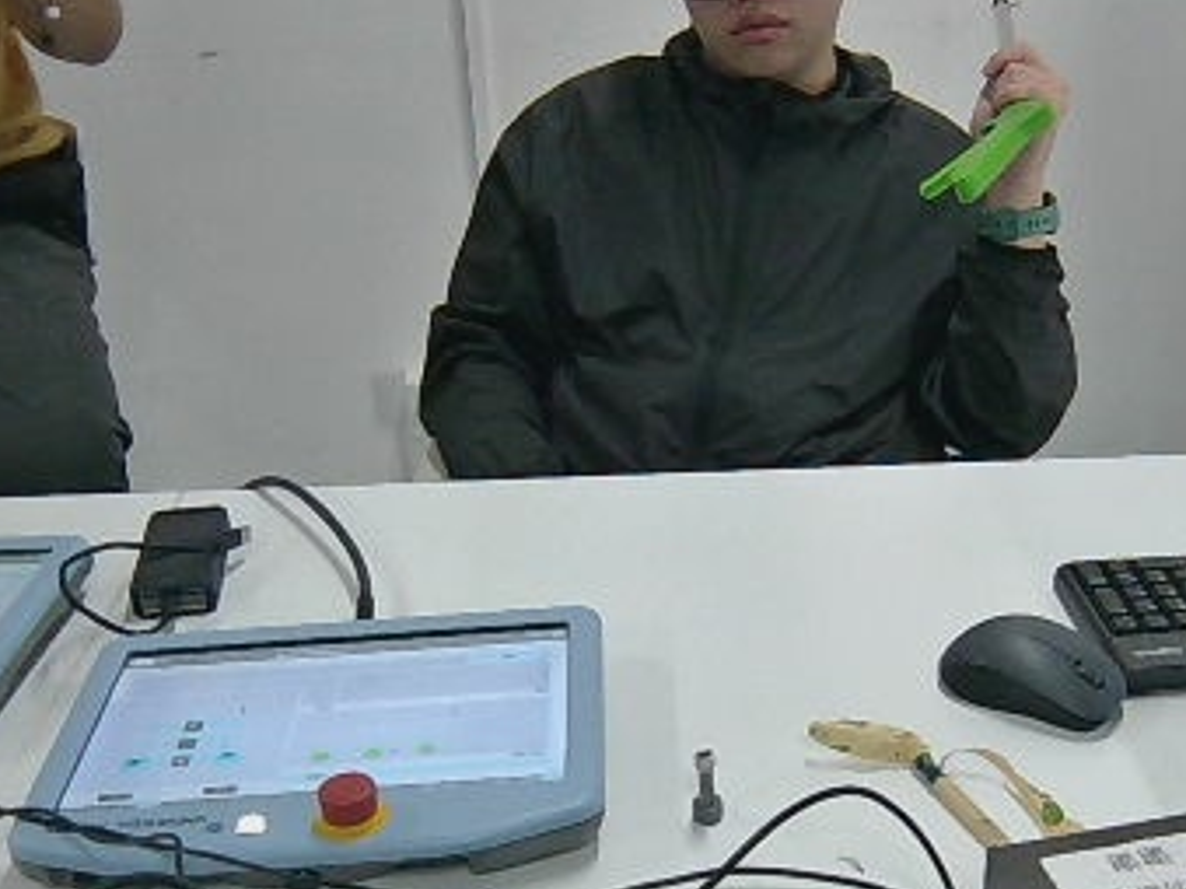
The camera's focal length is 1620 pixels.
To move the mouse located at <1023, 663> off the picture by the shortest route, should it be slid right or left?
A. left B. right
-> B.
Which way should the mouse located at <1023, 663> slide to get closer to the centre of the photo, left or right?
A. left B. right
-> A.
